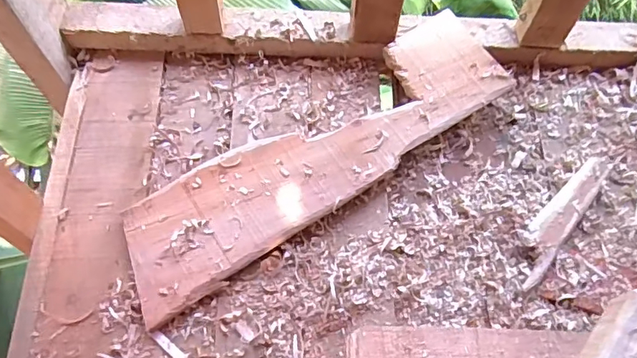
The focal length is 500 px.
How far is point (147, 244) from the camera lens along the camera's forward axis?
0.501 meters

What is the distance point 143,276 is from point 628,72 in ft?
1.997

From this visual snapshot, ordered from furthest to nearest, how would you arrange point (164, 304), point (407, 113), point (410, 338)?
1. point (407, 113)
2. point (164, 304)
3. point (410, 338)

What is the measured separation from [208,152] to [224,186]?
0.064 metres

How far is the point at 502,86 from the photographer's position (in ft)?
1.859

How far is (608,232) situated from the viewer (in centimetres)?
53.1

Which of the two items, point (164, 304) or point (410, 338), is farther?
point (164, 304)

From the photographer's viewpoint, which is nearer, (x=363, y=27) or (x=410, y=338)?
(x=410, y=338)

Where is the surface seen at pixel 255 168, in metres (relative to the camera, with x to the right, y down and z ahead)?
(-0.067, -0.011, 0.528)

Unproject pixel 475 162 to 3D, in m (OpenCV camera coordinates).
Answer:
(0.180, -0.018, 0.570)

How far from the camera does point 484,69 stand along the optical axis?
0.572 metres

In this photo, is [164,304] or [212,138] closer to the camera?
[164,304]

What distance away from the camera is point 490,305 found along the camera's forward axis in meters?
0.499

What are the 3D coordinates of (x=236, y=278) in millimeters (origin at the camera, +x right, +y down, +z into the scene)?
(-83, 100, 502)

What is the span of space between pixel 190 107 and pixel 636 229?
1.688 ft

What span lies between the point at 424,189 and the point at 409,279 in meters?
0.107

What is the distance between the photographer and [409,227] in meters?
0.532

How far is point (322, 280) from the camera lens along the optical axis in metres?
0.508

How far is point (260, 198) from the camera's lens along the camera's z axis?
51.6 centimetres

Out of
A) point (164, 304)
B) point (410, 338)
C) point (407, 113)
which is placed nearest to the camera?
point (410, 338)

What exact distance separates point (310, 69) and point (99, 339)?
14.90 inches

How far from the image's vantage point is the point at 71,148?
560 mm

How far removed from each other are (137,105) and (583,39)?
1.776ft
